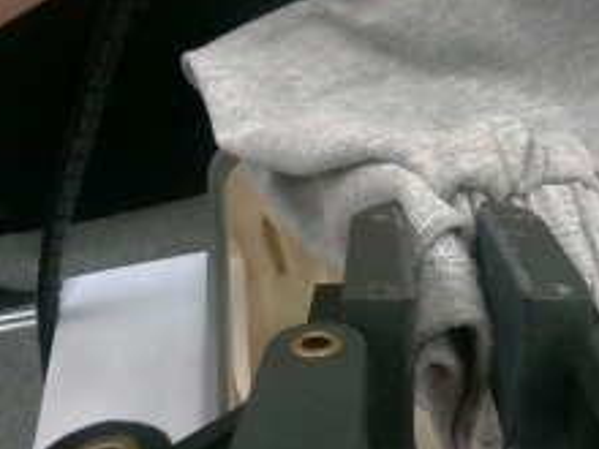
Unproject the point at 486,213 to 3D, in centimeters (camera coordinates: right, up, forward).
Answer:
(3.4, 0.2, 10.4)

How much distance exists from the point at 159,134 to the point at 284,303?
0.958 m

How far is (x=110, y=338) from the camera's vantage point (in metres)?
0.335

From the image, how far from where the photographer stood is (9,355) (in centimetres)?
128.1

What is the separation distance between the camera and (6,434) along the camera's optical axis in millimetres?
1144

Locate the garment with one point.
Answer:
[586, 82]

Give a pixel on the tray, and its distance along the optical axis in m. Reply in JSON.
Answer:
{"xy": [262, 251], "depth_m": 0.319}

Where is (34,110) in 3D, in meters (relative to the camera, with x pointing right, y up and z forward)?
(-0.467, 0.203, 1.169)

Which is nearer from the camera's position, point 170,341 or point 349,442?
point 349,442

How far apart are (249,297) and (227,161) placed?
6.4 cm

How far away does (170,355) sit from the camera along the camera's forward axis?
319 mm

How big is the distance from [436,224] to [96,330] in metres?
0.277

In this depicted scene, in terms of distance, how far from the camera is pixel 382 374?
79mm

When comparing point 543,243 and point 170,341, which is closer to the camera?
point 543,243

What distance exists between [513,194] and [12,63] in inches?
44.44

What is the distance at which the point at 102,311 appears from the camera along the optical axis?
1.148 feet

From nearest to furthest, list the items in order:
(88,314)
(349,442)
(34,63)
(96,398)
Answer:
(349,442) < (96,398) < (88,314) < (34,63)

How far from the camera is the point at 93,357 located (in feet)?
1.075

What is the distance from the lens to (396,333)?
0.079 m
